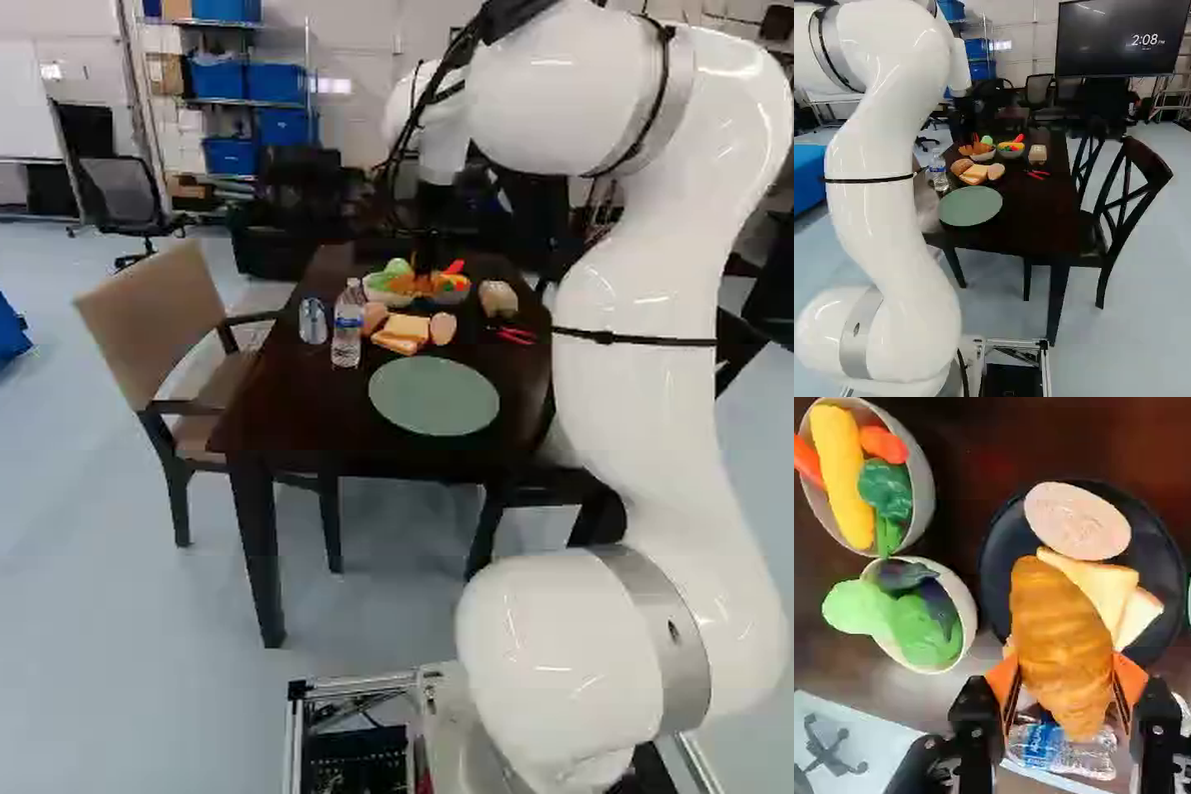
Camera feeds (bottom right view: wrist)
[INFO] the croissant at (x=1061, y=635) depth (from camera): 16 centimeters
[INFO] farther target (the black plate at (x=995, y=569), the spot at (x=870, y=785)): the spot at (x=870, y=785)
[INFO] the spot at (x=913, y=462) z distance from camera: 33 centimeters
